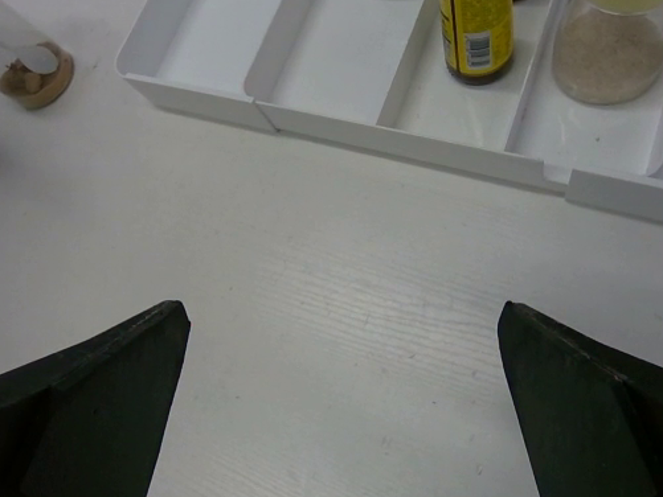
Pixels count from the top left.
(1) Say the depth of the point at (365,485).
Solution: About 297 mm from the camera.
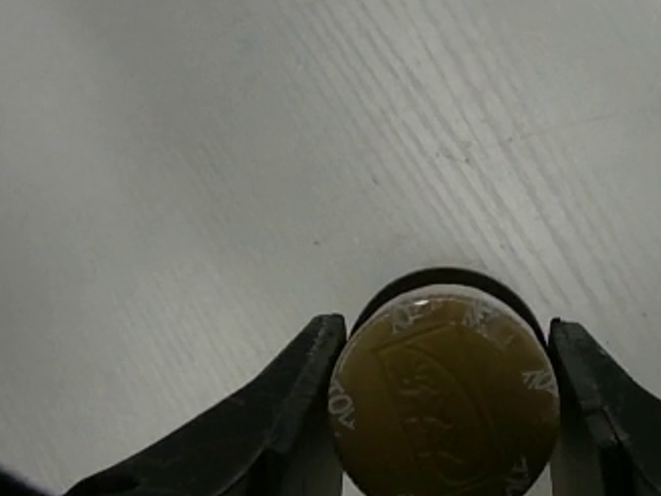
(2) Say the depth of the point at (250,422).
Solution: About 97 mm from the camera.
